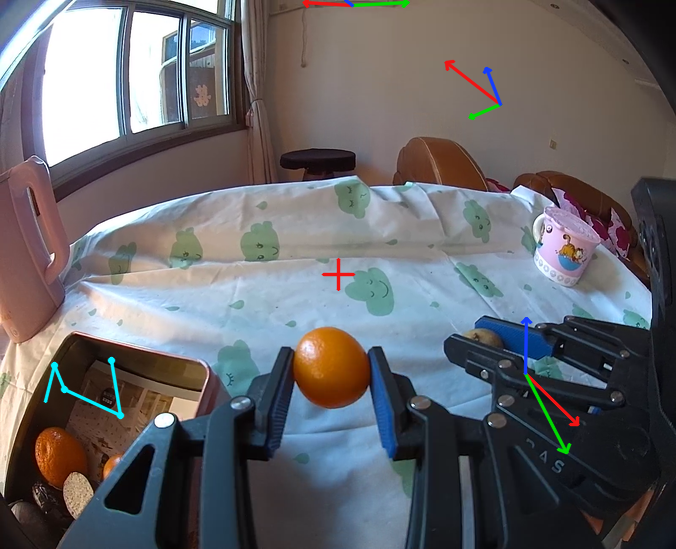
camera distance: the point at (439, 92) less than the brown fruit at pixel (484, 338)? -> no
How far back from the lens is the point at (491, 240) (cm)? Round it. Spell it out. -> thirty centimetres
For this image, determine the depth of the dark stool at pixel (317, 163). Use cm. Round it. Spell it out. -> one hundred seventy-four centimetres
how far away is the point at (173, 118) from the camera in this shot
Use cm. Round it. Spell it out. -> one hundred fifteen centimetres
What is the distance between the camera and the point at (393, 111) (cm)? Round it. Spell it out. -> one hundred eighty-one centimetres
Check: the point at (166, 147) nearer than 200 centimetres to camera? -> yes
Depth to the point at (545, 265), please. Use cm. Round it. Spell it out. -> twenty-seven centimetres
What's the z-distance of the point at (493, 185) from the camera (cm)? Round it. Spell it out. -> one hundred twenty-two centimetres
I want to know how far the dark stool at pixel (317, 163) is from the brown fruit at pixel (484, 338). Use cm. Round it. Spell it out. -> one hundred eighty-seven centimetres
